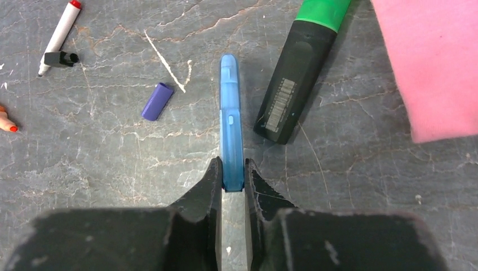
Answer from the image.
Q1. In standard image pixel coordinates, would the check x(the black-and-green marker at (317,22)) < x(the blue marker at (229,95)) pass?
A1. No

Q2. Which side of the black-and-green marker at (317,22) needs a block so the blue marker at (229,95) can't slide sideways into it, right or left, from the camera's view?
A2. Left

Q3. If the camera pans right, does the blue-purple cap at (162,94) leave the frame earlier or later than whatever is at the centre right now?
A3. Earlier

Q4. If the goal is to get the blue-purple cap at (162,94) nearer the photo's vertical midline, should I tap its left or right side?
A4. Left

